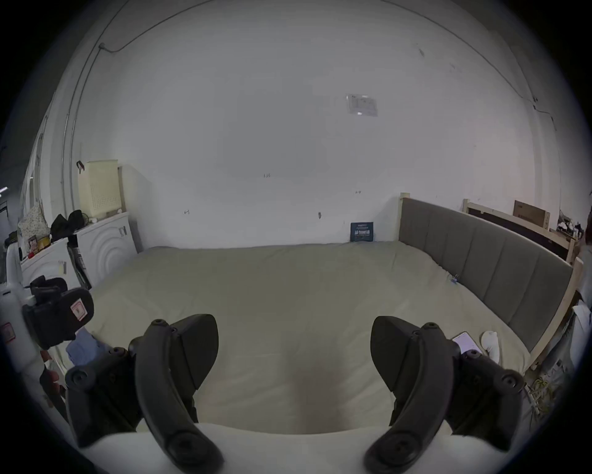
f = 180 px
how far apart the point at column 250, row 269 and the point at column 241, row 376
Answer in cm. 56
How far does the point at column 321, row 243 lie from the point of view of this shot? Answer in cm. 123
How far away from the viewer does the point at column 304, row 159 sit? Answer in cm. 106
